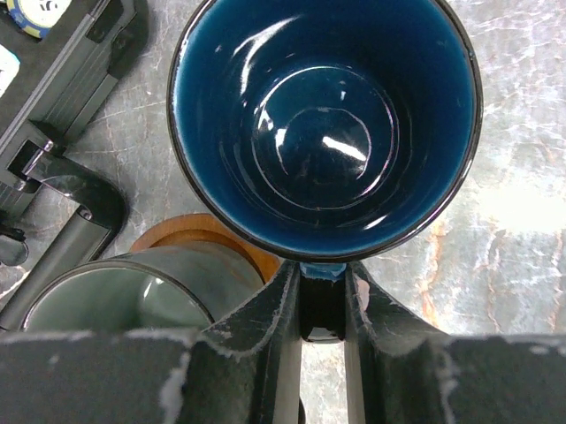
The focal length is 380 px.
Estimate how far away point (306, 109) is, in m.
0.157
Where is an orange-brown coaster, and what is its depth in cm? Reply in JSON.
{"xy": [195, 227], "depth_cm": 23.2}
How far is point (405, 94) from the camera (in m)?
0.144
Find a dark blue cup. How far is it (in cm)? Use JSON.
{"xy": [325, 87], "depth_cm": 15.6}
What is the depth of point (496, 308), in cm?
23.2
